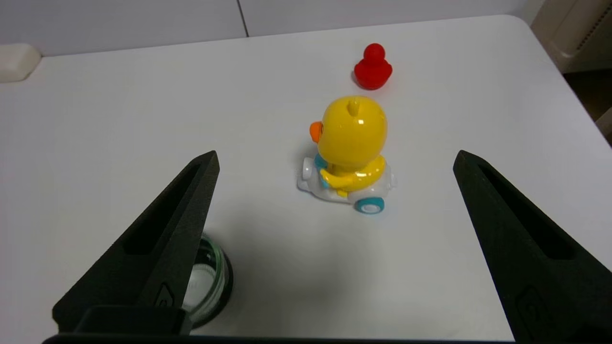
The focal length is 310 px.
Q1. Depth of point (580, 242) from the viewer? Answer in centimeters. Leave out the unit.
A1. 27.1

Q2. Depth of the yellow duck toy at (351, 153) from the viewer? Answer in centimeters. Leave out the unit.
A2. 22.6

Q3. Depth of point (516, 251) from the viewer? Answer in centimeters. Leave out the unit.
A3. 7.9

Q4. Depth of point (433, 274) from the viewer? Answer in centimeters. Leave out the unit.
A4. 26.8

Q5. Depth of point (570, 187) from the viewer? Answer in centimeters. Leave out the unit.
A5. 30.0

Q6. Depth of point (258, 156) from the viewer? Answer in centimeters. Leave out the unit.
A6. 35.1

